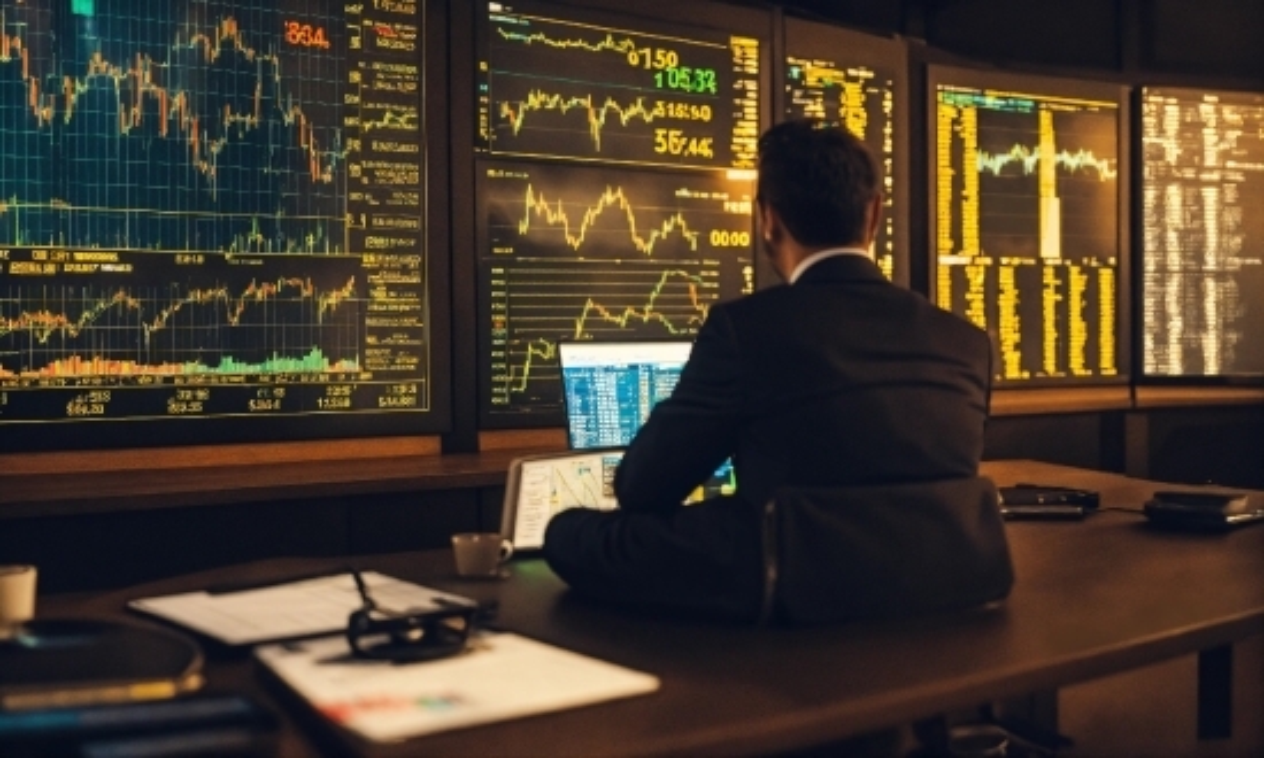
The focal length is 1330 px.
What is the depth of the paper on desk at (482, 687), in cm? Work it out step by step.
Edge pixels: (292, 690), (656, 677)
Actual span across the view ≈ 35.9 cm
Span in the image = √((656 − 292)² + (690 − 677)²) = 364 px
Distance = focal length × actual span ÷ span in the image = 1330 × 35.9 ÷ 364 = 131.2 cm
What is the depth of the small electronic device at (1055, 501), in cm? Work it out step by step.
Edge pixels: (999, 501), (1100, 501)
Actual span across the view ≈ 20.0 cm
Span in the image = 1100 − 999 = 101 px
Distance = focal length × actual span ÷ span in the image = 1330 × 20.0 ÷ 101 = 263.4 cm
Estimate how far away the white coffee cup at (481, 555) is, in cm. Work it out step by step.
Edge pixels: (453, 554), (512, 554)
Actual span across the view ≈ 8.9 cm
Span in the image = 512 − 453 = 59 px
Distance = focal length × actual span ÷ span in the image = 1330 × 8.9 ÷ 59 = 200.6 cm
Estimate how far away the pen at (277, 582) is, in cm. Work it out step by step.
Edge pixels: (205, 591), (351, 569)
Actual span across the view ≈ 20.0 cm
Span in the image = √((351 − 205)² + (591 − 569)²) = 148 px
Distance = focal length × actual span ÷ span in the image = 1330 × 20.0 ÷ 148 = 179.7 cm
